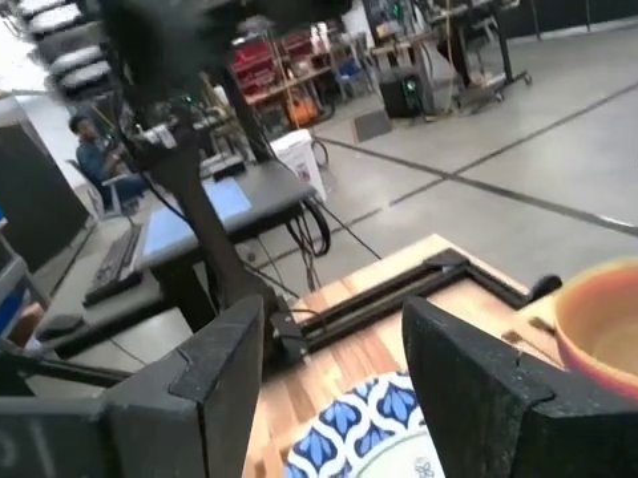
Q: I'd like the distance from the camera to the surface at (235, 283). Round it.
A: It's roughly 25 inches from the lens.
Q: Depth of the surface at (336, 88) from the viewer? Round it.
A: It's 244 inches away.
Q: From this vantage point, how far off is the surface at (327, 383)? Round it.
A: Depth: 26 inches.
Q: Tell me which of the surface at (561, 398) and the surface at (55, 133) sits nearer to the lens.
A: The surface at (561, 398), it seems.
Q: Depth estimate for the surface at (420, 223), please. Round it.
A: That's 117 inches.
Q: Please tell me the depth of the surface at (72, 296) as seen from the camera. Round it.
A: Its depth is about 45 inches.
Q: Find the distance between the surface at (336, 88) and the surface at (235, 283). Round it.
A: Close to 236 inches.
